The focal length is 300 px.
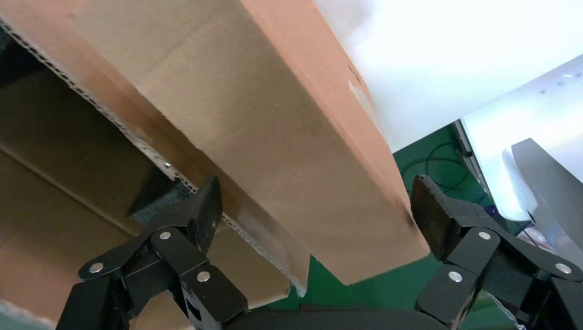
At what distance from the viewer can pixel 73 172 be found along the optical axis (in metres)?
0.375

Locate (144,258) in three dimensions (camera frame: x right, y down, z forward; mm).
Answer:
(-51, 31, 102)

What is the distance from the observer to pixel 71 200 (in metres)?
0.373

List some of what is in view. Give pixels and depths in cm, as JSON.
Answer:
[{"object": "small box", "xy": [275, 137], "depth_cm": 11.4}]

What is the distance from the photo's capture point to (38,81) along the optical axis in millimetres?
346

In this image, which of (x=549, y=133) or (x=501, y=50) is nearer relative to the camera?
(x=501, y=50)

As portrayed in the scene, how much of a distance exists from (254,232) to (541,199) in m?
0.782

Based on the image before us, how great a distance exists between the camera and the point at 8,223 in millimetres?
327

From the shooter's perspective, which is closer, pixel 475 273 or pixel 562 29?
pixel 475 273

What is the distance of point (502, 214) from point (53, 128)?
3.786 ft

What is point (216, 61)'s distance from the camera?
3.81 inches

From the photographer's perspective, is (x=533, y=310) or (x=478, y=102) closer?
(x=533, y=310)

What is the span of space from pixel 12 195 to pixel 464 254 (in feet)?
1.441

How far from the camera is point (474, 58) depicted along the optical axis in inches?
12.02

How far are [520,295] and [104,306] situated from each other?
12.6 centimetres

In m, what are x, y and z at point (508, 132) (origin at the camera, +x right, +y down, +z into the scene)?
(0.555, -0.093, 0.761)

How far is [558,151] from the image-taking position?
30.39 inches

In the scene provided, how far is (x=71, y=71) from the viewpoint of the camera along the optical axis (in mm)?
147
